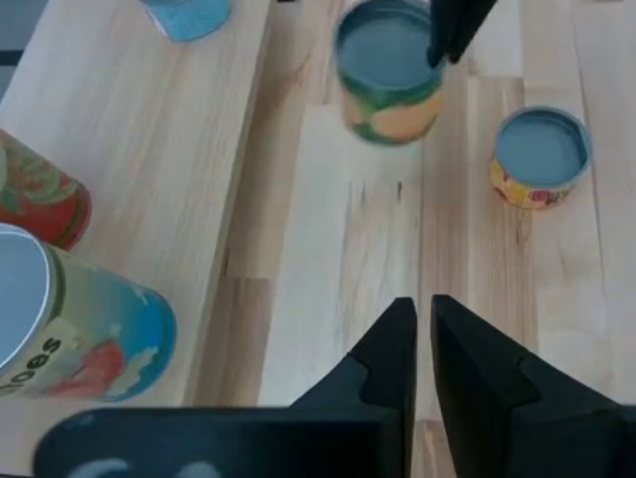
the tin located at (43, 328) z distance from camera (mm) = 175
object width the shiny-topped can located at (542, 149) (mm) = 61
